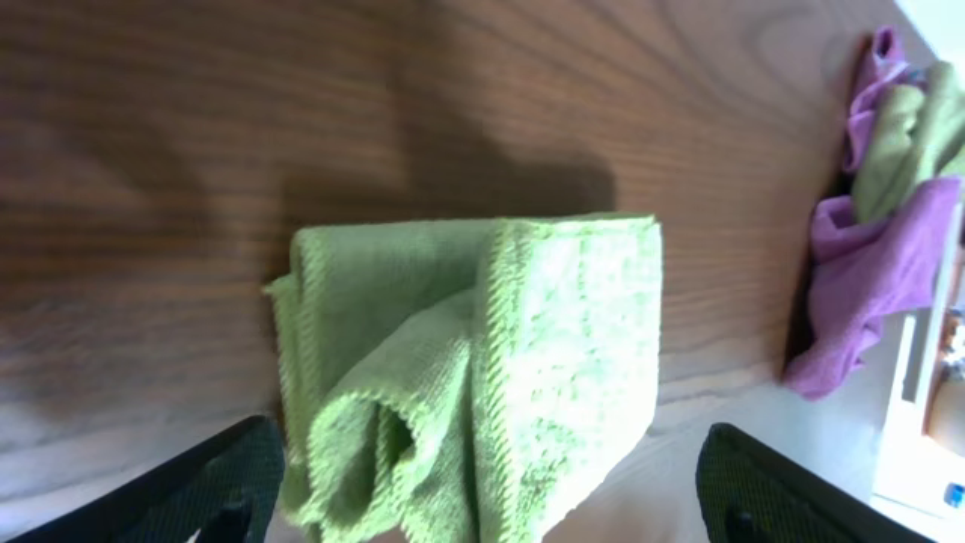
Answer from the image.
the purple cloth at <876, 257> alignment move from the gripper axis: Right 0.306 m / down 0.084 m.
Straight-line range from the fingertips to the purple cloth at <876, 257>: 0.421 m.
